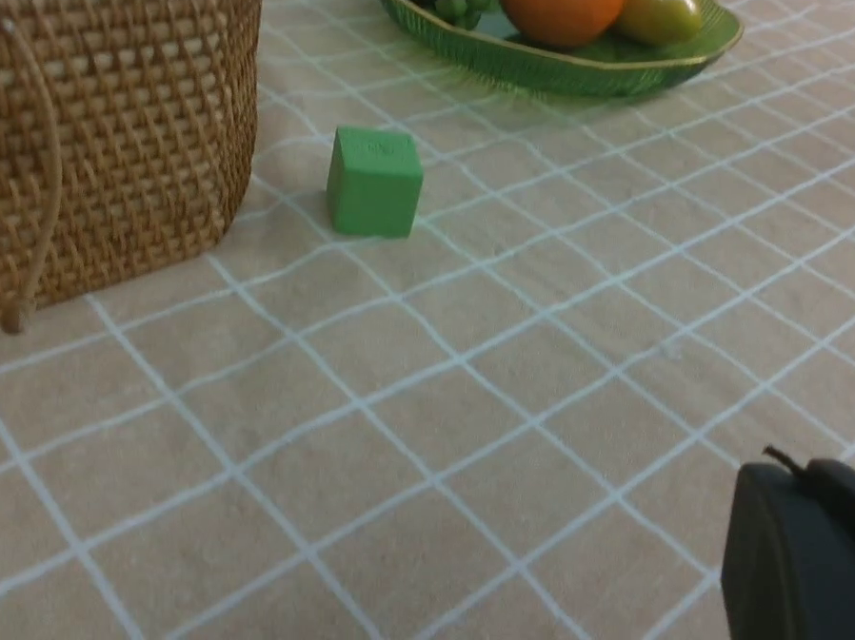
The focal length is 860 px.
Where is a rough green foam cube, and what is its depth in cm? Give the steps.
Location: (372, 189)
Opposite edges: (367, 235), (381, 131)
Span in the image = sqrt((381 - 367)^2 + (235 - 131)^2) = 105 px
Real span ≈ 4.6 cm
Distance = focal length * real span / span in the image = 860 * 4.6 / 105 = 37.7 cm
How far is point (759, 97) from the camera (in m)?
0.574
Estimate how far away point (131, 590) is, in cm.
23.4
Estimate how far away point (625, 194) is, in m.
0.446
